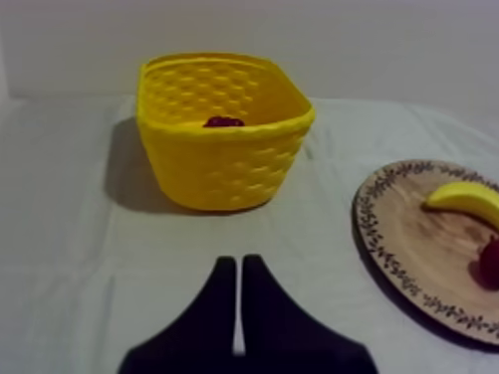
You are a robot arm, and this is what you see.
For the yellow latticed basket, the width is 17 cm.
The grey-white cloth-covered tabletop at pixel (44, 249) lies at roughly 37 cm from the camera.
